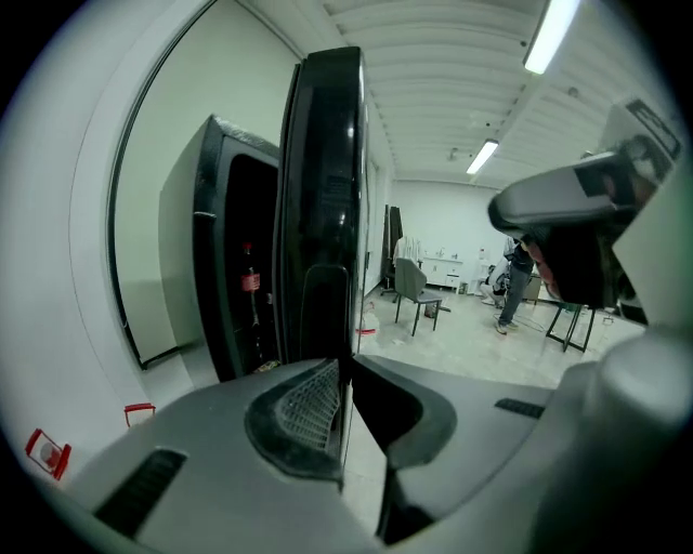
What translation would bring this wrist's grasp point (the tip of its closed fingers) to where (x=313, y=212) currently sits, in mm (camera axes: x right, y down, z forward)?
(-27, -92, -16)

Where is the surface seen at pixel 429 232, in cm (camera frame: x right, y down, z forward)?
(207.4, -110.1, 371.3)

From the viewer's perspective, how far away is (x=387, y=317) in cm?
215.4

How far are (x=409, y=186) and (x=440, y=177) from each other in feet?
2.602

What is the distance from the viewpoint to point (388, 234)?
11.076ft

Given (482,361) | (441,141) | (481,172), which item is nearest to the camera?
(482,361)

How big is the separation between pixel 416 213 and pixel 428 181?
927 millimetres

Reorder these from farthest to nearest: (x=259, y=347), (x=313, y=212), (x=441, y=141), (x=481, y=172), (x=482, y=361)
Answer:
(x=481, y=172) > (x=441, y=141) > (x=482, y=361) > (x=259, y=347) > (x=313, y=212)

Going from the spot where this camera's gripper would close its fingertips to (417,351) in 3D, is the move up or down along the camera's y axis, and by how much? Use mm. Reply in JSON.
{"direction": "down", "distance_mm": 679}

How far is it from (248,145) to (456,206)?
4575 millimetres

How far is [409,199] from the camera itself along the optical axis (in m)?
3.772

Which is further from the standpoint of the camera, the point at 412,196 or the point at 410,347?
the point at 412,196

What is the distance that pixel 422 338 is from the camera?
1.666 metres

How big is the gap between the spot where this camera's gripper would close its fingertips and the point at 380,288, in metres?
3.478

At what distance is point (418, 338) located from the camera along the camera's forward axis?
1.672m

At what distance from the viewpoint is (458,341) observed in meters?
1.567

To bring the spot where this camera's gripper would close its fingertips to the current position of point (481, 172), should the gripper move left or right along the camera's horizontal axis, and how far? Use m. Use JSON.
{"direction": "right", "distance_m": 3.088}

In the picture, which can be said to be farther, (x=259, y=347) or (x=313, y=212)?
(x=259, y=347)

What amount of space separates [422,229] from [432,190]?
104.3 centimetres

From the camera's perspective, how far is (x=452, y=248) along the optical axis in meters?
3.551

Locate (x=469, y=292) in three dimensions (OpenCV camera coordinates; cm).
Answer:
(303.3, 39.6, 343.9)

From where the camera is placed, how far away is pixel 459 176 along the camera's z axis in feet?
10.404

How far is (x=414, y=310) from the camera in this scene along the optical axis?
2454 millimetres

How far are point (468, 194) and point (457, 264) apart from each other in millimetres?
1805

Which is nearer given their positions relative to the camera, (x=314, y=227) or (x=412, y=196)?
(x=314, y=227)

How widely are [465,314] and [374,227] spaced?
2379mm

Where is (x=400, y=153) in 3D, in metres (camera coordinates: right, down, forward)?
(1.131, -2.554, 2.817)
